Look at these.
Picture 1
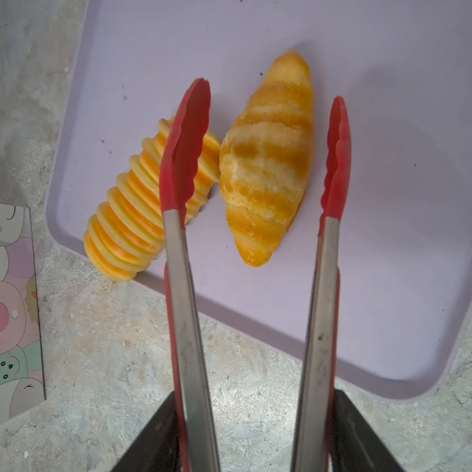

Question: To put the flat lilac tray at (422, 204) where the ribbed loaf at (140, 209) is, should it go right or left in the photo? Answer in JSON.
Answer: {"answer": "left"}

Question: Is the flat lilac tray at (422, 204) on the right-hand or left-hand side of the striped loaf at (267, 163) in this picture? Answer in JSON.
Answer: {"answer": "right"}

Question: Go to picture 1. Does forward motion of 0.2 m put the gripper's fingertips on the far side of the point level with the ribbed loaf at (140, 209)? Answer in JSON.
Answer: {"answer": true}

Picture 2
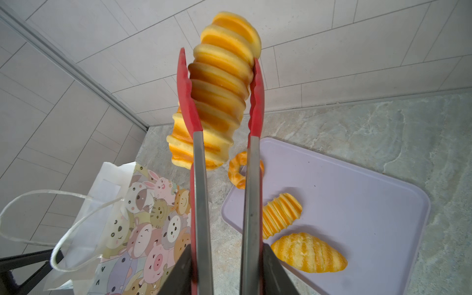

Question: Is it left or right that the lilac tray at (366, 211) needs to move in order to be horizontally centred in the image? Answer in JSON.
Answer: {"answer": "left"}

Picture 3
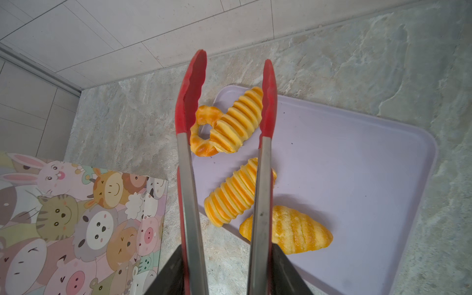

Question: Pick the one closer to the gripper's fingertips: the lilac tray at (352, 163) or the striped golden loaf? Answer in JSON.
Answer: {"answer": "striped golden loaf"}

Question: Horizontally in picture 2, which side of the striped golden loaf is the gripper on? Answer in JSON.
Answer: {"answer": "left"}

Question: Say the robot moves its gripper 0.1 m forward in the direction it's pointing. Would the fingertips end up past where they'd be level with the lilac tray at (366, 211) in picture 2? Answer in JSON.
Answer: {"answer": false}

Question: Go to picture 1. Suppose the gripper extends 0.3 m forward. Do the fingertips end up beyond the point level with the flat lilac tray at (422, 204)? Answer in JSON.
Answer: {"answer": true}

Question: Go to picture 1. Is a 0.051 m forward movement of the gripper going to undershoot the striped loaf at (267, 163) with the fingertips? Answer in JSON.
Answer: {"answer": true}

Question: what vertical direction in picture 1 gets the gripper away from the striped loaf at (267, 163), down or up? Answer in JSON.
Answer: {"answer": "down"}

